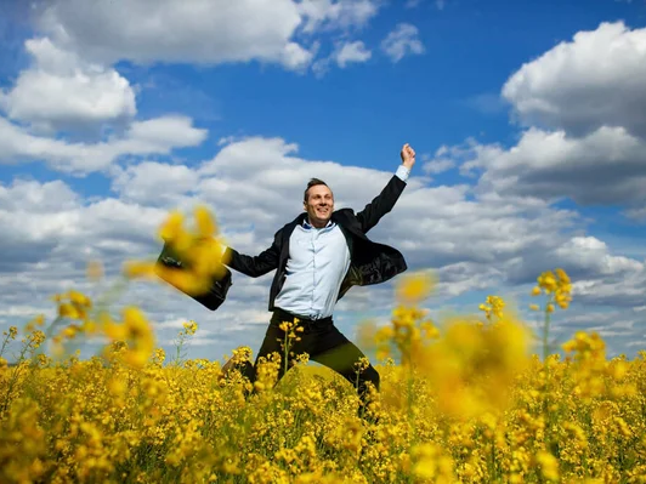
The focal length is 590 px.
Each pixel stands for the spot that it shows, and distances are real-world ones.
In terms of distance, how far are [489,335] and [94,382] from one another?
171 inches

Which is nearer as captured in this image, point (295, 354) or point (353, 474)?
point (353, 474)

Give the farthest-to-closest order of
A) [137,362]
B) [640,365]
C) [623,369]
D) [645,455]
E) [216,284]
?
[640,365]
[216,284]
[645,455]
[623,369]
[137,362]

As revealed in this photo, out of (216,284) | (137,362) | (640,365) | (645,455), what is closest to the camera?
(137,362)

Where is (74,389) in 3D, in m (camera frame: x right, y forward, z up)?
(-1.85, 4.39, -1.10)

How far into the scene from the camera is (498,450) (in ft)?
13.7

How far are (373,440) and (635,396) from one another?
4.45 m

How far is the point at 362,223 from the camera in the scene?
20.4ft

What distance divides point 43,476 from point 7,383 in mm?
3297

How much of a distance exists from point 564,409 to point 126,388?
140 inches

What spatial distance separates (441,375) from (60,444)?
1.57 m

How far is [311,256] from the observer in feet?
19.0

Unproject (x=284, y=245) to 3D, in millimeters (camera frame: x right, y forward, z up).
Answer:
(-387, 5960, -38)

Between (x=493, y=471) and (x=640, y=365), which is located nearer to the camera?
(x=493, y=471)

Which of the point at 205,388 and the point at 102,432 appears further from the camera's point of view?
the point at 205,388

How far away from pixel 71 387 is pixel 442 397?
292 cm

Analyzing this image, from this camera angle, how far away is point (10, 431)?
2009 millimetres

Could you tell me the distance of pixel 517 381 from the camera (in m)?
3.50

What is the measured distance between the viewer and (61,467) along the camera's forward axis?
8.06ft

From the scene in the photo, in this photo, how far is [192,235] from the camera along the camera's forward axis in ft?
7.35

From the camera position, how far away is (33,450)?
1.97 meters

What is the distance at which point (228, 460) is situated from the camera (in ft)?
7.98

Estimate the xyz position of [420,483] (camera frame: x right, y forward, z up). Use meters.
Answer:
(0.52, 3.13, -1.29)
